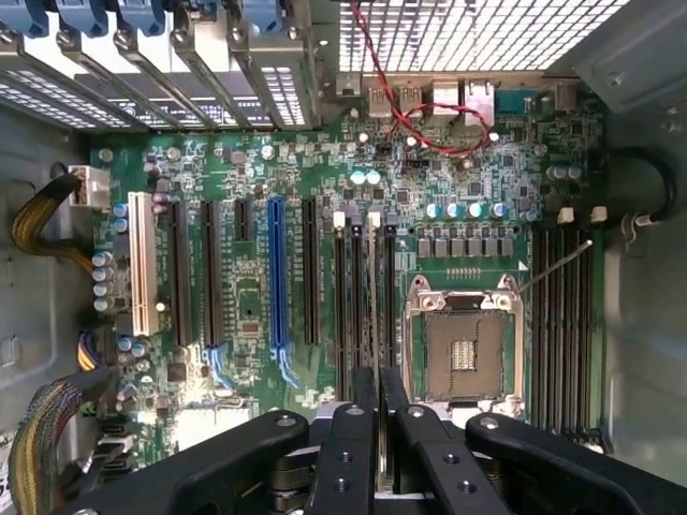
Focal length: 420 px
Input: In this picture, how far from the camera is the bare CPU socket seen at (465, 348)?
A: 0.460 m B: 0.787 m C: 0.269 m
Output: C
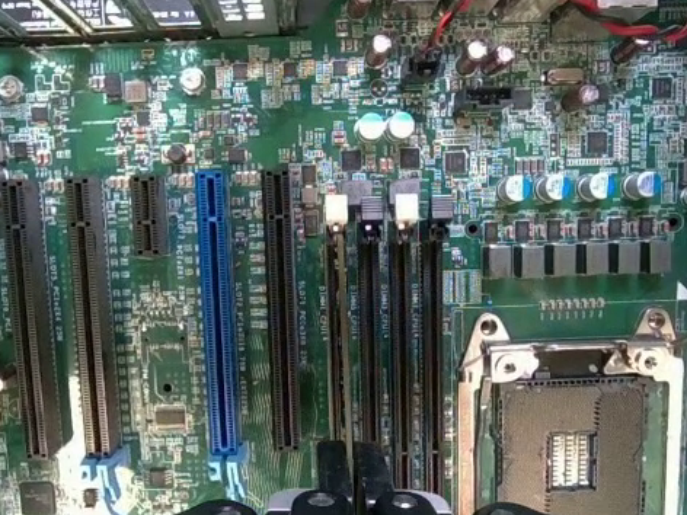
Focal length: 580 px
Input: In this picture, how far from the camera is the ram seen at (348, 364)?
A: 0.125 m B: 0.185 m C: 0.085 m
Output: B
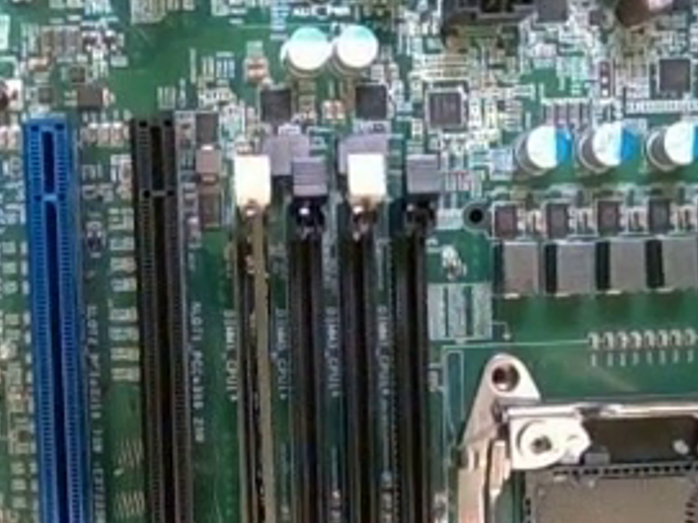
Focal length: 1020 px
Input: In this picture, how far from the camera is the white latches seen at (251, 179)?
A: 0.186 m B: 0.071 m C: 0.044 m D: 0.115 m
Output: A
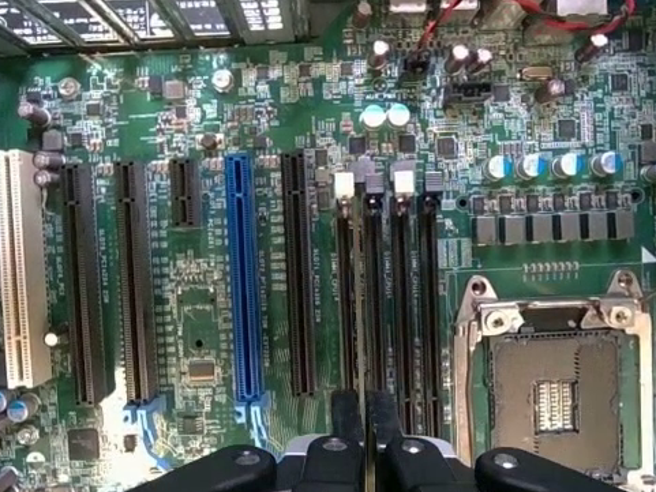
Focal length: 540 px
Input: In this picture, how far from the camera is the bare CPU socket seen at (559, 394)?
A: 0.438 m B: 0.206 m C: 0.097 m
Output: B
